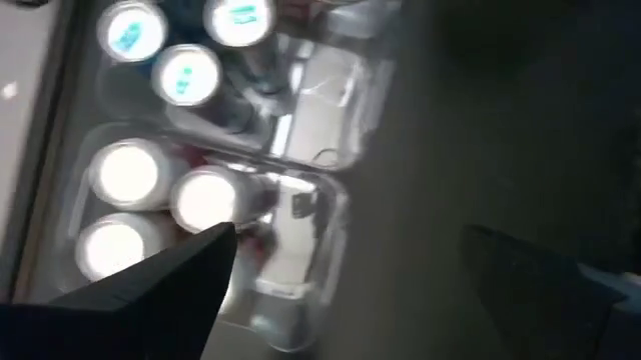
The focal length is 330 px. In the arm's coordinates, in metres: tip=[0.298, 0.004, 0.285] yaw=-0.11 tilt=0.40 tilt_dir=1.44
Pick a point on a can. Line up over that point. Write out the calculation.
Can: pixel (125, 238)
Where the gripper would land: (330, 211)
Offset right in the picture ≈ -0.177 m
Offset up in the picture ≈ -0.018 m
Picture right, in the arm's axes = (cos(yaw), sin(yaw)) = (cos(-0.11), sin(-0.11)) = (0.994, -0.110)
Picture up, in the arm's axes = (-sin(yaw), cos(yaw)) = (0.110, 0.994)
Move = offset right × picture right + offset up × picture up = -0.177 × (0.994, -0.110) + (-0.018) × (0.110, 0.994) = (-0.178, 0.002) m
Goal = tip + move = (0.298, 0.004) + (-0.178, 0.002) = (0.120, 0.006) m
Distance to move = √((-0.178)² + 0.002²) = 0.178 m
Lined up before the move (within 0.02 m)? 0.178 ≥ 0.02, so no
